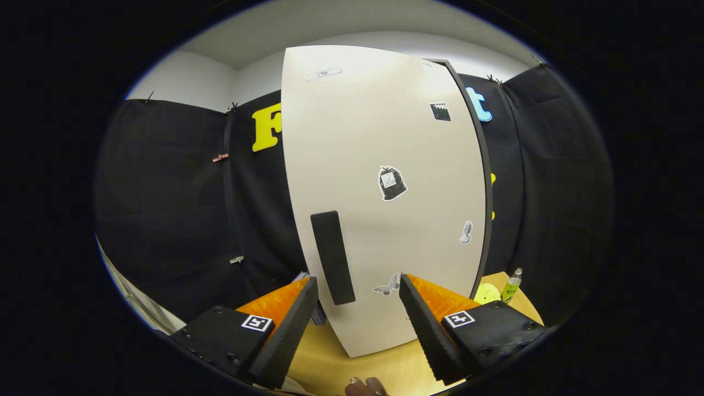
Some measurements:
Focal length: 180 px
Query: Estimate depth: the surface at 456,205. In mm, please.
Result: The camera is 293 millimeters from the surface at 456,205.
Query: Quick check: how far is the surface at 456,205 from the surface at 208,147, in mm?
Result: Around 1192 millimeters.
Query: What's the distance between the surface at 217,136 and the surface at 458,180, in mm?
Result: My estimate is 1236 millimeters.
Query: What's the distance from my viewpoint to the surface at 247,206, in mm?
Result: Roughly 867 millimeters from the viewpoint.
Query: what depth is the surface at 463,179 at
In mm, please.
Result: 288 millimeters.
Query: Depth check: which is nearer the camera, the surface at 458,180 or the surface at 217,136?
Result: The surface at 458,180 is closer to the camera.
